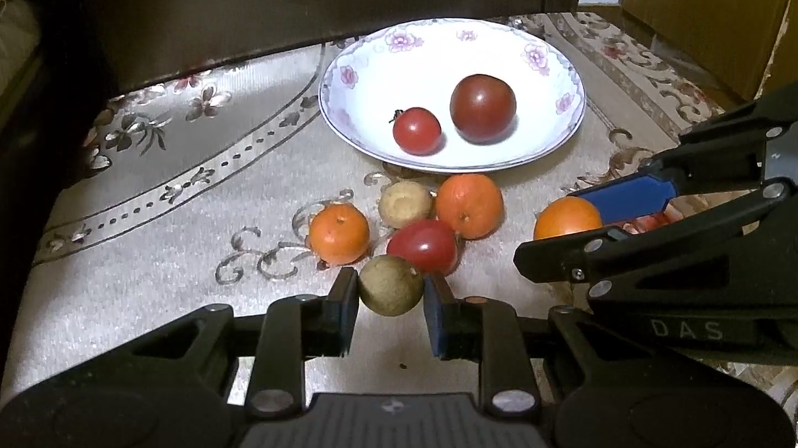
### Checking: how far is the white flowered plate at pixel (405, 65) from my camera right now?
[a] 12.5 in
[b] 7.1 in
a

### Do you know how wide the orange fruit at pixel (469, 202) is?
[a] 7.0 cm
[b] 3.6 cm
b

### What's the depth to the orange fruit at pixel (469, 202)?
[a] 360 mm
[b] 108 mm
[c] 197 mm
c

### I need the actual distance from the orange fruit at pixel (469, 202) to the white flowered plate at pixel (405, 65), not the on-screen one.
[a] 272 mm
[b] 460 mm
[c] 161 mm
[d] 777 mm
c

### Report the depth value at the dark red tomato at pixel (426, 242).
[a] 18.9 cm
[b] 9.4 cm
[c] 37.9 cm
a

